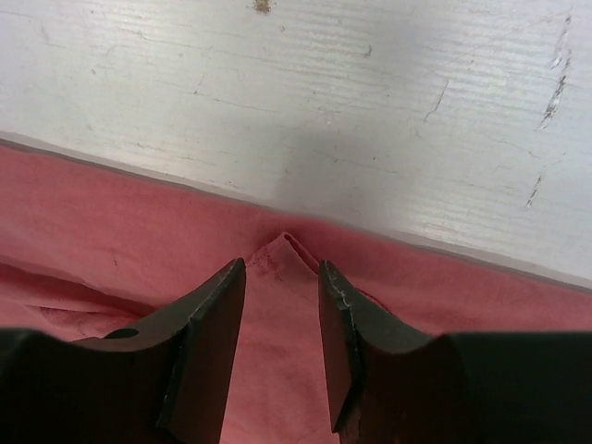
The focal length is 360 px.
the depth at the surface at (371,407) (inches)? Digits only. 2.5
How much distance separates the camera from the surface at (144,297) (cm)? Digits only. 19.5
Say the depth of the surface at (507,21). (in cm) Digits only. 12.1
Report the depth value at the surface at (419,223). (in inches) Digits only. 6.2
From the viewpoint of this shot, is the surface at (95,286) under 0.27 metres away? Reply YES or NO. YES
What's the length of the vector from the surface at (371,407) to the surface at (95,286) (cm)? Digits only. 18.7
